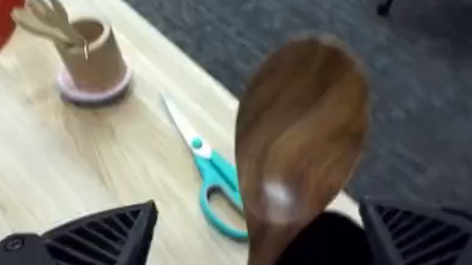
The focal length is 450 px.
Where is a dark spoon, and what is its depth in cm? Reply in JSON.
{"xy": [299, 114], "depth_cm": 23.3}
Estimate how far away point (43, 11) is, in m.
0.39
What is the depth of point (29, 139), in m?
0.45
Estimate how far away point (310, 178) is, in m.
0.24
